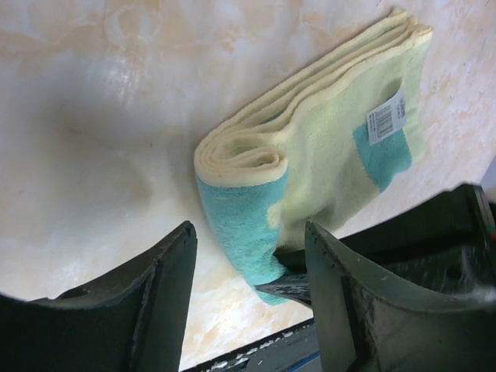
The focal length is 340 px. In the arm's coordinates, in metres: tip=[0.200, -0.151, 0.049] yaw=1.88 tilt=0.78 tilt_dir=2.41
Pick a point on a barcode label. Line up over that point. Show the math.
Barcode label: at (387, 118)
Going straight down, the gripper lands at: (232, 217)
Gap right in the picture ≈ 0.155 m
Gap up in the picture ≈ 0.013 m
Picture right, in the arm's axes = (cos(yaw), sin(yaw)) = (cos(1.88), sin(1.88)) = (-0.304, 0.953)
Picture up, in the arm's axes = (-sin(yaw), cos(yaw)) = (-0.953, -0.304)
Move = gap right × picture right + gap up × picture up = 0.155 × (-0.304, 0.953) + 0.013 × (-0.953, -0.304) = (-0.060, 0.144) m
Target = tip + move = (0.200, -0.151) + (-0.060, 0.144) = (0.140, -0.007) m
Distance to move = √((-0.060)² + 0.144²) = 0.156 m
Lined up before the move (within 0.02 m)? 0.156 ≥ 0.02, so no
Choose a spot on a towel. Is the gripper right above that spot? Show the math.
Towel: at (332, 173)
Going straight down, the gripper lands at: (232, 217)
Gap right in the picture ≈ 0.100 m
Gap up in the picture ≈ -0.016 m (measured parallel to the ground, though from here the point appears above the landing spot)
Picture right, in the arm's axes = (cos(yaw), sin(yaw)) = (cos(1.88), sin(1.88)) = (-0.304, 0.953)
Picture up, in the arm's axes = (-sin(yaw), cos(yaw)) = (-0.953, -0.304)
Move = gap right × picture right + gap up × picture up = 0.100 × (-0.304, 0.953) + (-0.016) × (-0.953, -0.304) = (-0.015, 0.100) m
Target = tip + move = (0.200, -0.151) + (-0.015, 0.100) = (0.185, -0.051) m
Distance to move = √((-0.015)² + 0.100²) = 0.101 m
Lined up (within 0.02 m)? 0.101 ≥ 0.02, so no
